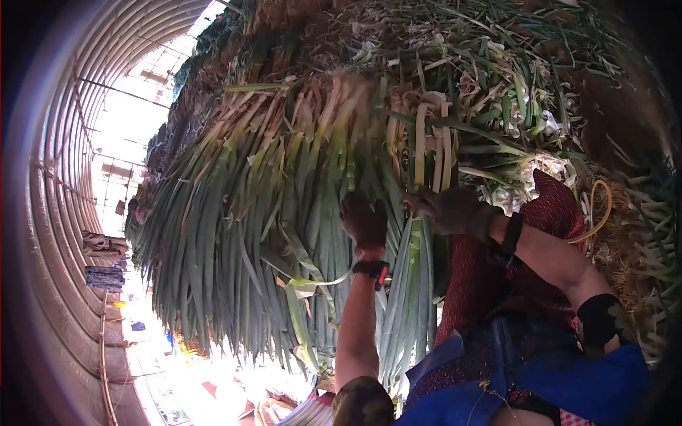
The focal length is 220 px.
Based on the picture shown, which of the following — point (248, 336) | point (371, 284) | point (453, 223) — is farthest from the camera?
point (248, 336)

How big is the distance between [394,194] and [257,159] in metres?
0.40

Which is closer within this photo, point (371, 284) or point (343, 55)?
point (371, 284)

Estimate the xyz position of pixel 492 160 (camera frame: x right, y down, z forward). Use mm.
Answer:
(506, -217, 680)

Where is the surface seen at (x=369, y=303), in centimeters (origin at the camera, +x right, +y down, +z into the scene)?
(2.3, 15.7, 38.6)

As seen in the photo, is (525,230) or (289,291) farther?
(289,291)

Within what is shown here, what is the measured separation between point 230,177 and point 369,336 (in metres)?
0.56

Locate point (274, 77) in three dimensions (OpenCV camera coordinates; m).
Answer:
(-0.706, -1.215, 1.499)

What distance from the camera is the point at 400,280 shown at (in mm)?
535

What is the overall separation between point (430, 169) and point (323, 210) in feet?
1.01

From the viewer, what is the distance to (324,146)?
0.59 metres

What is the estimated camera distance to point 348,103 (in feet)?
1.98

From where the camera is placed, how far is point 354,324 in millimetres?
357

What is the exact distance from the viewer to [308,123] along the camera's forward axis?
58.3 cm

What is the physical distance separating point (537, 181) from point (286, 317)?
707 mm

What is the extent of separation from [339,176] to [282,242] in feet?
0.81

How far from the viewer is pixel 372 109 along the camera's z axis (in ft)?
2.09

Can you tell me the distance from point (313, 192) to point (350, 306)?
1.040 feet

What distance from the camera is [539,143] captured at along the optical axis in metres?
0.61

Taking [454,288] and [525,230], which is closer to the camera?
[525,230]

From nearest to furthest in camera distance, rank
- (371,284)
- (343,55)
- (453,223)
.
(453,223), (371,284), (343,55)

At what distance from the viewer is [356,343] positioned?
0.33 m

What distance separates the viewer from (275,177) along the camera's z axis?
0.57 meters
